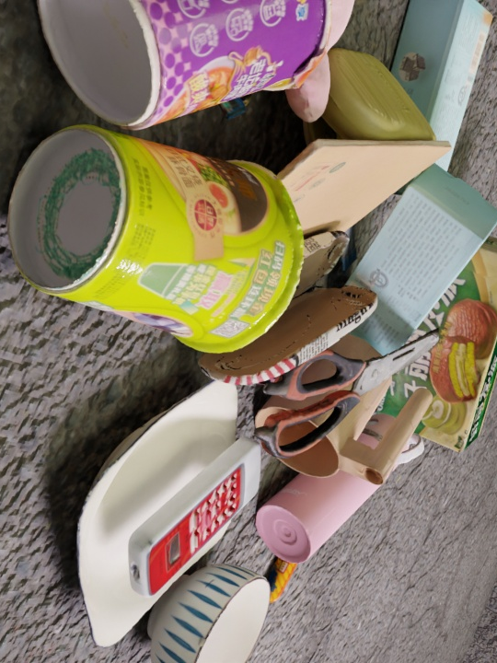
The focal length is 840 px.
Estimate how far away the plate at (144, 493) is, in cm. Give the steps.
Opposite edges: (225, 383), (96, 643)
Actual size ≈ 20.3 cm
Size in the image = √((225 - 96)² + (643 - 383)²) = 290 px
Depth = focal length · actual size / size in the image = 840 · 20.3 / 290 = 58.8 cm
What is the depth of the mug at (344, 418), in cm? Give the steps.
Opposite edges: (260, 409), (429, 408)
Actual size ≈ 14.6 cm
Size in the image = √((429 - 260)² + (409 - 408)²) = 169 px
Depth = focal length · actual size / size in the image = 840 · 14.6 / 169 = 72.6 cm
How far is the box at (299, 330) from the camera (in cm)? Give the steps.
Opposite edges: (219, 380), (366, 289)
Actual size ≈ 12.5 cm
Size in the image = √((366 - 219)² + (380 - 289)²) = 173 px
Depth = focal length · actual size / size in the image = 840 · 12.5 / 173 = 60.7 cm
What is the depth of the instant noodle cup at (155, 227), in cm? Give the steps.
Opposite edges: (15, 180), (297, 286)
Actual size ≈ 15.5 cm
Size in the image = √((297 - 15)² + (286 - 180)²) = 301 px
Depth = focal length · actual size / size in the image = 840 · 15.5 / 301 = 43.3 cm
